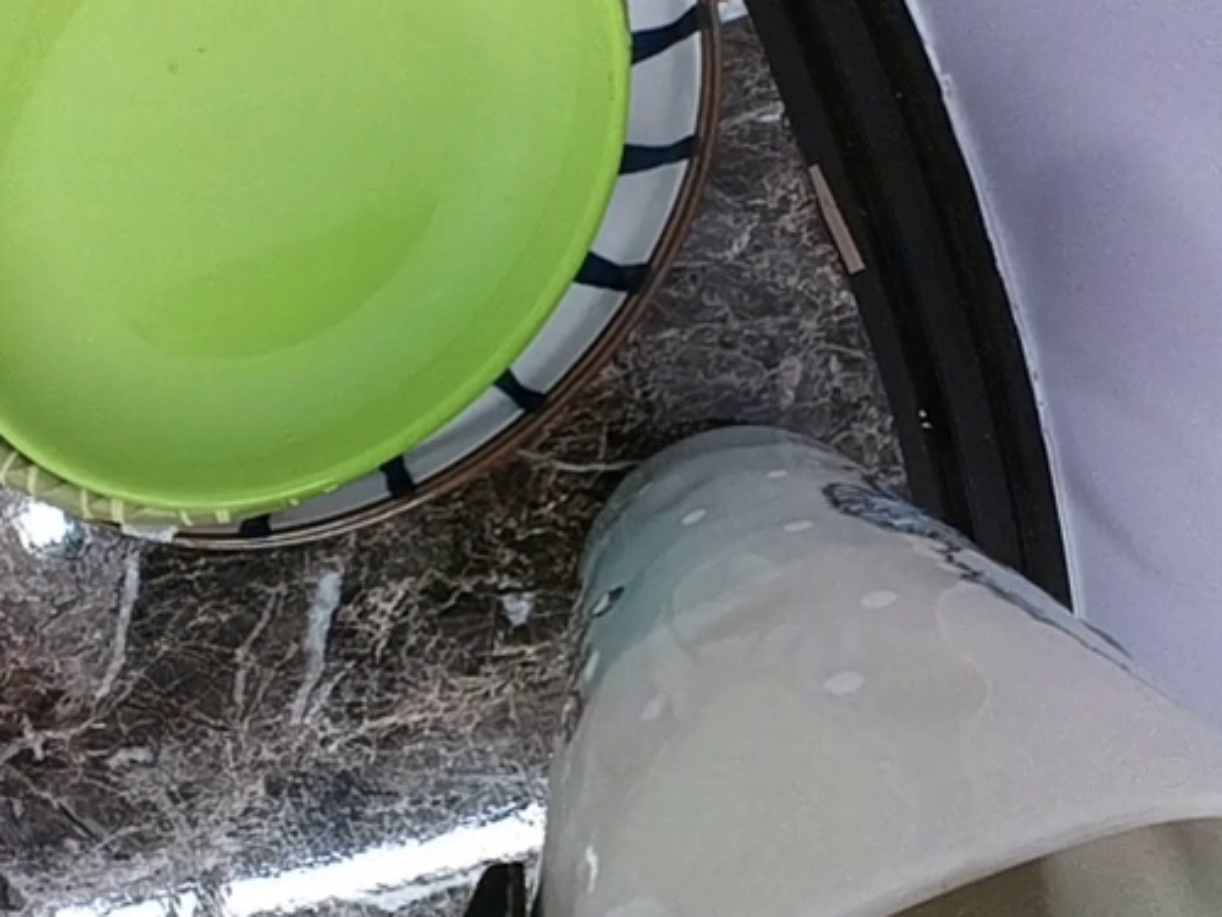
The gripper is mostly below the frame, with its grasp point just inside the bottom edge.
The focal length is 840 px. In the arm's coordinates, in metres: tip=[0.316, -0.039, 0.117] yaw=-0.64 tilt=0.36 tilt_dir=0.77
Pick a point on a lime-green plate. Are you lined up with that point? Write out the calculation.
Lime-green plate: pixel (267, 165)
Where the gripper would land: (539, 651)
Gap right in the image: about -0.052 m
Gap up in the image: about 0.105 m
Image right, in the arm's axes = (cos(yaw), sin(yaw)) = (cos(-0.64), sin(-0.64)) = (0.802, -0.597)
Image up, in the arm's axes = (-sin(yaw), cos(yaw)) = (0.597, 0.802)
Move = gap right * image right + gap up * image up = -0.052 * (0.802, -0.597) + 0.105 * (0.597, 0.802) = (0.021, 0.115) m
Goal = tip + move = (0.316, -0.039) + (0.021, 0.115) = (0.337, 0.076) m
Distance to move = sqrt(0.021^2 + 0.115^2) = 0.117 m
Lined up (within 0.02 m)? 0.117 >= 0.02, so no
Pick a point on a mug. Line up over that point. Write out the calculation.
Mug: pixel (881, 813)
Where the gripper would land: (539, 651)
Gap right in the image: about 0.021 m
Gap up in the image: about 0.031 m (measured parallel to the ground, though from here the point appears below the landing spot)
Image right, in the arm's axes = (cos(yaw), sin(yaw)) = (cos(-0.64), sin(-0.64)) = (0.802, -0.597)
Image up, in the arm's axes = (-sin(yaw), cos(yaw)) = (0.597, 0.802)
Move = gap right * image right + gap up * image up = 0.021 * (0.802, -0.597) + 0.031 * (0.597, 0.802) = (0.035, 0.012) m
Goal = tip + move = (0.316, -0.039) + (0.035, 0.012) = (0.351, -0.027) m
Distance to move = sqrt(0.035^2 + 0.012^2) = 0.037 m
Lined up before moving (within 0.02 m)? 0.037 >= 0.02, so no
